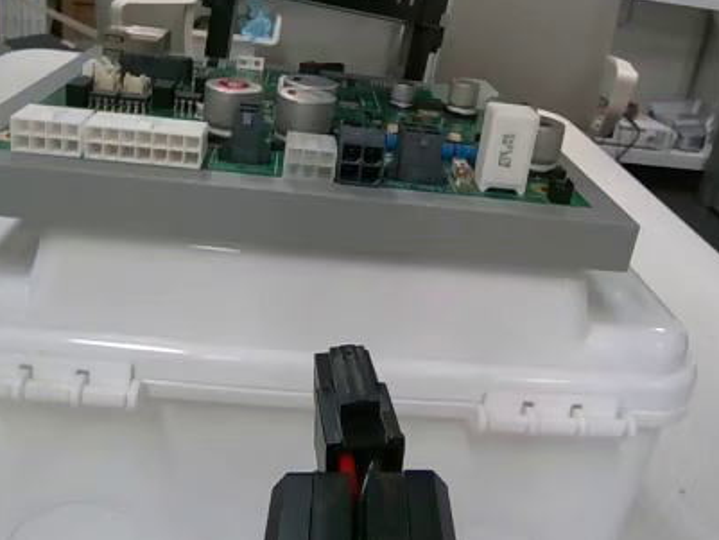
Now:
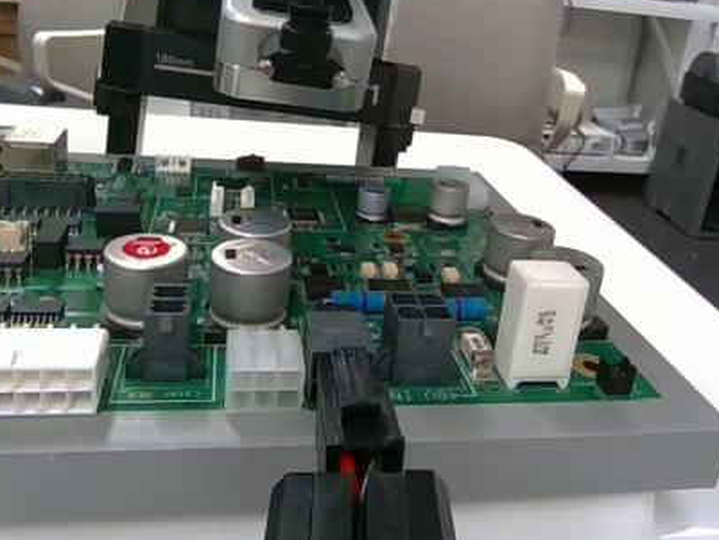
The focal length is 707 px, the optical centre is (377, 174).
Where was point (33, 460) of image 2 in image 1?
[161, 187]
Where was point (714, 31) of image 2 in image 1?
out of view
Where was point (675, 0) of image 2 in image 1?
out of view
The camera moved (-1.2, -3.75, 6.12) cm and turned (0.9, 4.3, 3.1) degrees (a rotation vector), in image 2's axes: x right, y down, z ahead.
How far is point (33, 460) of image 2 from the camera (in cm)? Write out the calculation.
In image 1: (161, 187)
Lens distortion: small
With the camera's turn undone = (161, 187) rotated by (-0.9, -4.3, -3.1) degrees = (103, 212)
Parallax in y = 212 - 460 = -248 px
Pixels from centre = 212 - 174 = 38 px
Depth = (focal length × move down - pixels from centre × move ahead) / parallax = (707 × (-3.75) - 38 × 6.12) / (-248) = (-2651.25 - 232.56) / (-248) = -2883.81 / (-248) = 11.6 cm
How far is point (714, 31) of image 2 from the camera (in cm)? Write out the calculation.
In image 1: out of view, so can't triangulate
Depth by eye ≈ 306.0 cm
